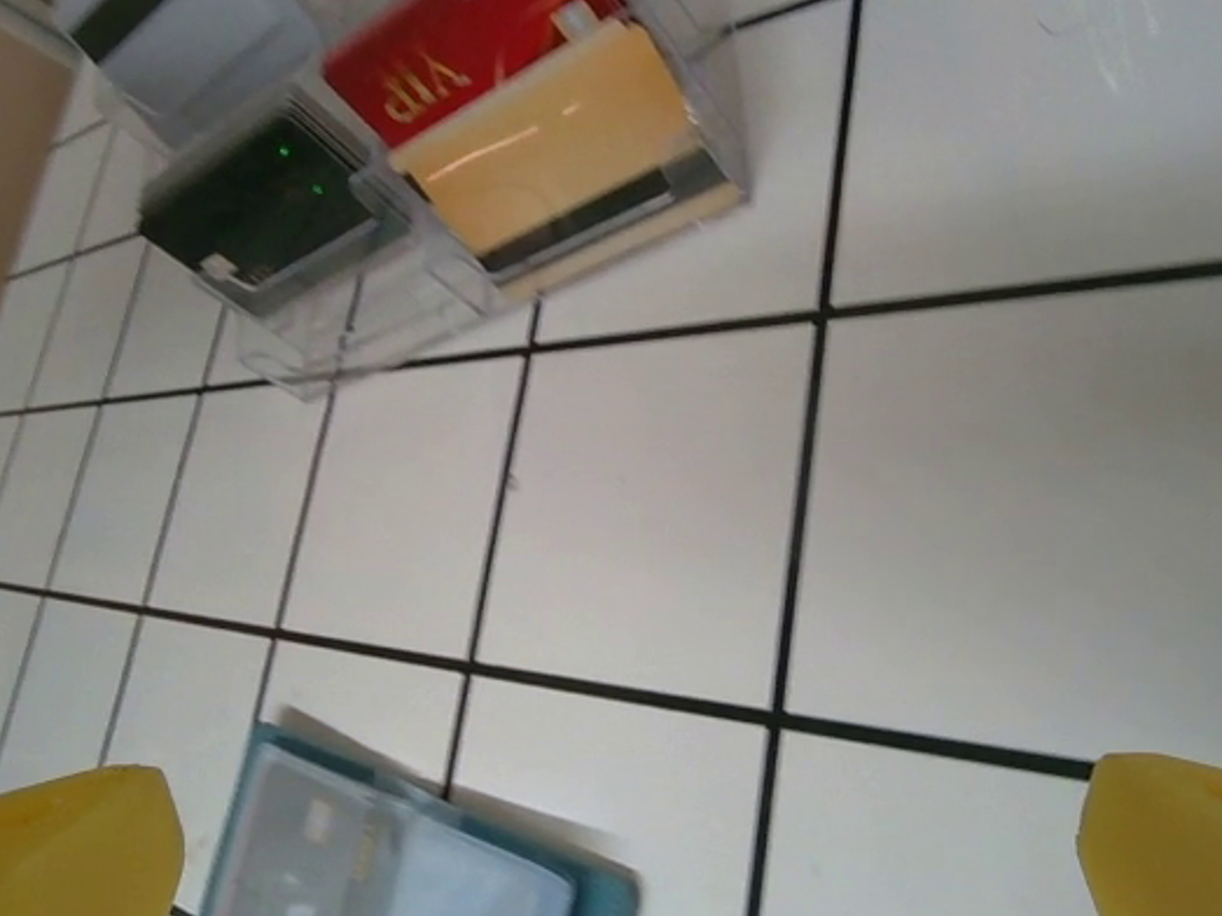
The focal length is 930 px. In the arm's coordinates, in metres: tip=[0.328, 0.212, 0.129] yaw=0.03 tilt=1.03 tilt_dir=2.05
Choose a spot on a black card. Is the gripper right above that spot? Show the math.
Black card: pixel (260, 195)
Where the gripper would land: (976, 837)
Offset right in the picture ≈ -0.171 m
Offset up in the picture ≈ 0.197 m
Picture right, in the arm's axes = (cos(yaw), sin(yaw)) = (cos(0.03), sin(0.03)) = (1.000, 0.030)
Picture up, in the arm's axes = (-sin(yaw), cos(yaw)) = (-0.030, 1.000)
Move = offset right × picture right + offset up × picture up = -0.171 × (1.000, 0.030) + 0.197 × (-0.030, 1.000) = (-0.177, 0.192) m
Target = tip + move = (0.328, 0.212) + (-0.177, 0.192) = (0.151, 0.404) m
Distance to move = √((-0.177)² + 0.192²) = 0.261 m
Lined up (within 0.02 m)? 0.261 ≥ 0.02, so no
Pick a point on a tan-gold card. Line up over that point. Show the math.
Tan-gold card: pixel (559, 148)
Where the gripper would land: (976, 837)
Offset right in the picture ≈ -0.071 m
Offset up in the picture ≈ 0.181 m
Picture right, in the arm's axes = (cos(yaw), sin(yaw)) = (cos(0.03), sin(0.03)) = (1.000, 0.030)
Picture up, in the arm's axes = (-sin(yaw), cos(yaw)) = (-0.030, 1.000)
Move = offset right × picture right + offset up × picture up = -0.071 × (1.000, 0.030) + 0.181 × (-0.030, 1.000) = (-0.076, 0.179) m
Target = tip + move = (0.328, 0.212) + (-0.076, 0.179) = (0.252, 0.391) m
Distance to move = √((-0.076)² + 0.179²) = 0.194 m
Lined up already (within 0.02 m)? 0.194 ≥ 0.02, so no
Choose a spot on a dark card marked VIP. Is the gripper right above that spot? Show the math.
Dark card marked VIP: pixel (337, 882)
Where the gripper would land: (976, 837)
Offset right in the picture ≈ -0.175 m
Offset up in the picture ≈ -0.006 m
Picture right, in the arm's axes = (cos(yaw), sin(yaw)) = (cos(0.03), sin(0.03)) = (1.000, 0.030)
Picture up, in the arm's axes = (-sin(yaw), cos(yaw)) = (-0.030, 1.000)
Move = offset right × picture right + offset up × picture up = -0.175 × (1.000, 0.030) + (-0.006) × (-0.030, 1.000) = (-0.175, -0.011) m
Target = tip + move = (0.328, 0.212) + (-0.175, -0.011) = (0.153, 0.201) m
Distance to move = √((-0.175)² + (-0.011)²) = 0.175 m
Lined up (within 0.02 m)? 0.175 ≥ 0.02, so no
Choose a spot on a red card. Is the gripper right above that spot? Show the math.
Red card: pixel (475, 31)
Where the gripper would land: (976, 837)
Offset right in the picture ≈ -0.076 m
Offset up in the picture ≈ 0.205 m
Picture right, in the arm's axes = (cos(yaw), sin(yaw)) = (cos(0.03), sin(0.03)) = (1.000, 0.030)
Picture up, in the arm's axes = (-sin(yaw), cos(yaw)) = (-0.030, 1.000)
Move = offset right × picture right + offset up × picture up = -0.076 × (1.000, 0.030) + 0.205 × (-0.030, 1.000) = (-0.082, 0.203) m
Target = tip + move = (0.328, 0.212) + (-0.082, 0.203) = (0.246, 0.415) m
Distance to move = √((-0.082)² + 0.203²) = 0.219 m
Lined up (within 0.02 m)? 0.219 ≥ 0.02, so no
